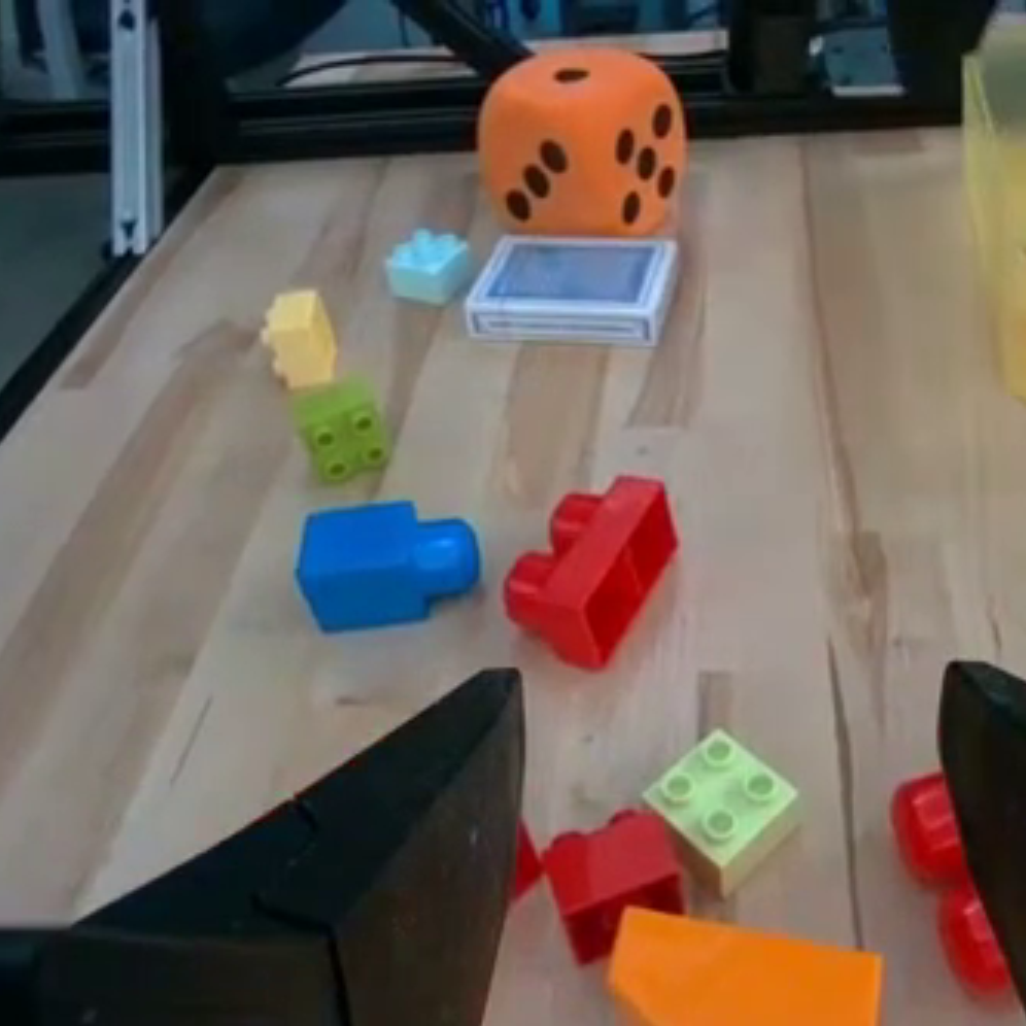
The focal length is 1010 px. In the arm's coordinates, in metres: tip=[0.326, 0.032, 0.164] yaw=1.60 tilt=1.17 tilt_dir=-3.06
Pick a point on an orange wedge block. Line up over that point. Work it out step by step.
Orange wedge block: at (743, 1002)
Spot straight below the gripper: below the picture
Error right in the picture ≈ -0.008 m
Error up in the picture ≈ 0.028 m
Picture right, in the arm's axes = (cos(yaw), sin(yaw)) = (cos(1.60), sin(1.60)) = (-0.029, 1.000)
Picture up, in the arm's axes = (-sin(yaw), cos(yaw)) = (-1.000, -0.029)
Move = error right × picture right + error up × picture up = -0.008 × (-0.029, 1.000) + 0.028 × (-1.000, -0.029) = (-0.028, -0.009) m
Goal = tip + move = (0.326, 0.032) + (-0.028, -0.009) = (0.298, 0.023) m
Distance to move = √((-0.028)² + (-0.009)²) = 0.029 m
Lined up before moving (within 0.02 m)? 0.029 ≥ 0.02, so no
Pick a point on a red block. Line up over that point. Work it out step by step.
Red block: at (579, 588)
Spot straight below the gripper: below the picture
Error right in the picture ≈ -0.053 m
Error up in the picture ≈ 0.159 m
Picture right, in the arm's axes = (cos(yaw), sin(yaw)) = (cos(1.60), sin(1.60)) = (-0.029, 1.000)
Picture up, in the arm's axes = (-sin(yaw), cos(yaw)) = (-1.000, -0.029)
Move = error right × picture right + error up × picture up = -0.053 × (-0.029, 1.000) + 0.159 × (-1.000, -0.029) = (-0.157, -0.058) m
Goal = tip + move = (0.326, 0.032) + (-0.157, -0.058) = (0.169, -0.026) m
Distance to move = √((-0.157)² + (-0.058)²) = 0.167 m
Lined up before moving (within 0.02 m)? 0.167 ≥ 0.02, so no
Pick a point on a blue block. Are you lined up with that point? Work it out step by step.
Blue block: at (387, 560)
Spot straight below the gripper: below the picture
Error right in the picture ≈ -0.120 m
Error up in the picture ≈ 0.177 m
Picture right, in the arm's axes = (cos(yaw), sin(yaw)) = (cos(1.60), sin(1.60)) = (-0.029, 1.000)
Picture up, in the arm's axes = (-sin(yaw), cos(yaw)) = (-1.000, -0.029)
Move = error right × picture right + error up × picture up = -0.120 × (-0.029, 1.000) + 0.177 × (-1.000, -0.029) = (-0.174, -0.125) m
Goal = tip + move = (0.326, 0.032) + (-0.174, -0.125) = (0.152, -0.093) m
Distance to move = √((-0.174)² + (-0.125)²) = 0.214 m
Lined up (within 0.02 m)? 0.214 ≥ 0.02, so no
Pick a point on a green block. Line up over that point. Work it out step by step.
Green block: at (721, 798)
Spot straight below the gripper: below the picture
Error right in the picture ≈ -0.011 m
Error up in the picture ≈ 0.088 m
Picture right, in the arm's axes = (cos(yaw), sin(yaw)) = (cos(1.60), sin(1.60)) = (-0.029, 1.000)
Picture up, in the arm's axes = (-sin(yaw), cos(yaw)) = (-1.000, -0.029)
Move = error right × picture right + error up × picture up = -0.011 × (-0.029, 1.000) + 0.088 × (-1.000, -0.029) = (-0.088, -0.014) m
Goal = tip + move = (0.326, 0.032) + (-0.088, -0.014) = (0.238, 0.018) m
Distance to move = √((-0.088)² + (-0.014)²) = 0.089 m
Lined up before moving (within 0.02 m)? 0.089 ≥ 0.02, so no
